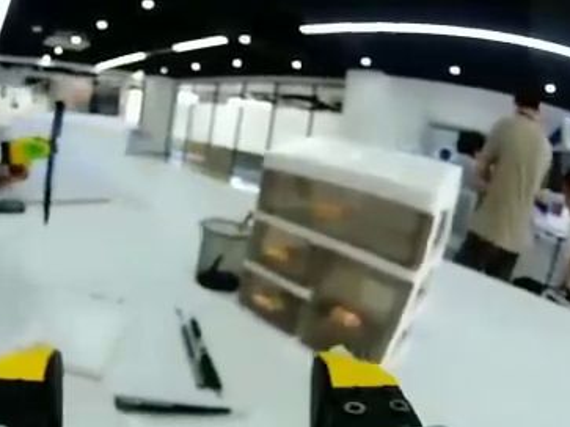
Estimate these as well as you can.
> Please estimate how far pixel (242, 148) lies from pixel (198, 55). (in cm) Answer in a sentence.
Measured in 3D, the distance from pixel (242, 148) to pixel (198, 55) is 167.7 cm.
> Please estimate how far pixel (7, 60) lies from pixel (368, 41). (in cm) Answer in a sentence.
Measured in 3D, the distance from pixel (7, 60) to pixel (368, 41) is 559.6 cm.
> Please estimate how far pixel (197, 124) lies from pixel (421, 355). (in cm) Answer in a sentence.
Measured in 3D, the distance from pixel (197, 124) to pixel (421, 355) is 487.6 cm.
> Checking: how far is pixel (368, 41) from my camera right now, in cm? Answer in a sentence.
Looking through the camera, pixel (368, 41) is about 413.1 cm away.
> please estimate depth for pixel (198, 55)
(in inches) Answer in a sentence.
The range from the camera to pixel (198, 55) is 188.0 in.
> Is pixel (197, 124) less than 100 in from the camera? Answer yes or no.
no
